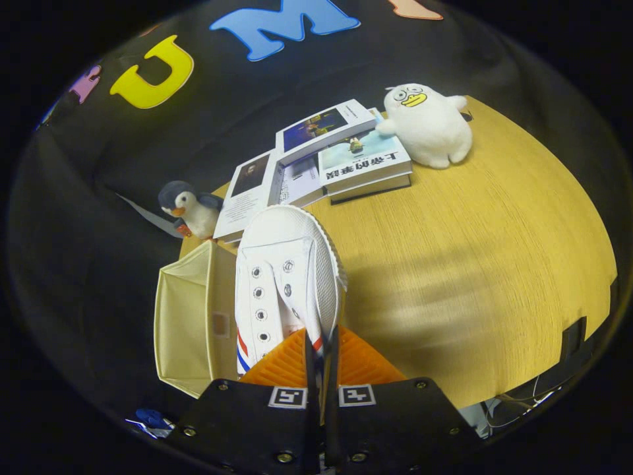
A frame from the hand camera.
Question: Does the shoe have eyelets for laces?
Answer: Yes, the shoe has eyelets for laces.

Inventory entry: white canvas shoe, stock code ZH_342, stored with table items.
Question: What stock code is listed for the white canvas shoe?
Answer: ZH_342

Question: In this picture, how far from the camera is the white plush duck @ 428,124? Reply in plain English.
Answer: 27.9 cm, roughly.

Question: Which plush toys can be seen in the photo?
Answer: A penguin and a white duck

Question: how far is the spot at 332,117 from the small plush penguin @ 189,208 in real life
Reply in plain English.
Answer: I get 43.8 cm.

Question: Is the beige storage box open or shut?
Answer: Open

